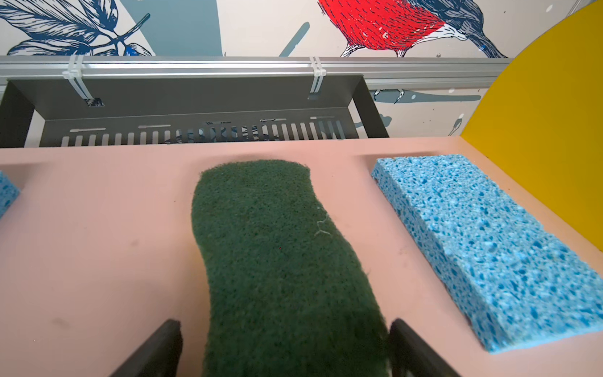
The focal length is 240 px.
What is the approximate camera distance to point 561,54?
0.186m

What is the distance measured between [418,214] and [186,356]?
5.42 inches

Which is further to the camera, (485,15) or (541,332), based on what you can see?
(485,15)

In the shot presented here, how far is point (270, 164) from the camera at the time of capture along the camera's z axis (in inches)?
6.19

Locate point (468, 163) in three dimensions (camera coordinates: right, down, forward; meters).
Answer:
(0.126, -0.018, 0.198)

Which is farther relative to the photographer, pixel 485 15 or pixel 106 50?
pixel 485 15

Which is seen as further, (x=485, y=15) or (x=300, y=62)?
(x=485, y=15)

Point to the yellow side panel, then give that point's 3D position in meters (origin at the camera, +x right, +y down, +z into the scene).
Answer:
(558,129), at (0.182, -0.039, 0.190)

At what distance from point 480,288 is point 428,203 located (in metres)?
0.052

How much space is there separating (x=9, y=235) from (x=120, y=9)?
273mm

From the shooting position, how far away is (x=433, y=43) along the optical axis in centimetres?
41.6

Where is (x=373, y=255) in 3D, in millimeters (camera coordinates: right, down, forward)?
(40, 36, 143)

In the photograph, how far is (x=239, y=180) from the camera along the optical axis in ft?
0.471

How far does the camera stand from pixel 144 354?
7.1 centimetres

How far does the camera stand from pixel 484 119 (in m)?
0.240

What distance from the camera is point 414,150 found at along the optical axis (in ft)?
0.756

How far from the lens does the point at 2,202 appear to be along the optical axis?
0.124 metres

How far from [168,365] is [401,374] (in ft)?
0.268

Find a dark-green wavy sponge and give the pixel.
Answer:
(274, 249)
